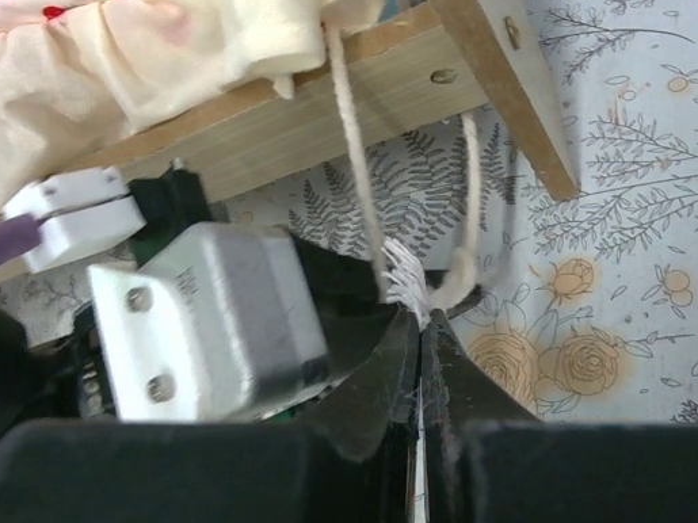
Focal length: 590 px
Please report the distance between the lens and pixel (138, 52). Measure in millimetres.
roughly 224mm
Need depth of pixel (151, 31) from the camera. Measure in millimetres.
roughly 220mm
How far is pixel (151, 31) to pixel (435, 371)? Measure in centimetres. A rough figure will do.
roughly 18cm
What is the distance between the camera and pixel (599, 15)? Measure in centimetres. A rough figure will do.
roughly 29cm
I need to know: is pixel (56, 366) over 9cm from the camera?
yes
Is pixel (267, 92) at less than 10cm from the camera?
no
